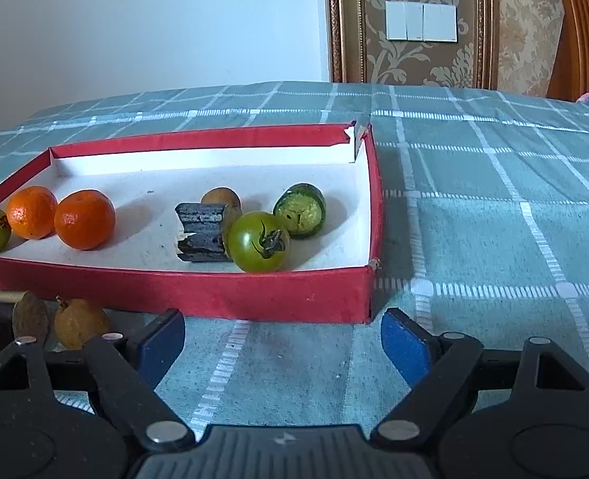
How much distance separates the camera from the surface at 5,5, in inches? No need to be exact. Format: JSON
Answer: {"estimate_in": 26}
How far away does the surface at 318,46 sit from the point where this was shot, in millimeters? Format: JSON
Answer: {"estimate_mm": 841}
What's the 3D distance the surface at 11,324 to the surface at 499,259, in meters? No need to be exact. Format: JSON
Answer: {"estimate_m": 0.27}
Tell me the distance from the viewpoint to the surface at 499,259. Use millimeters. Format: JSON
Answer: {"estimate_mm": 216}
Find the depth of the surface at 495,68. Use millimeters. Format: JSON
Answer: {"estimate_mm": 835}
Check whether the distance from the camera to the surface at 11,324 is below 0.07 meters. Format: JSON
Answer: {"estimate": false}
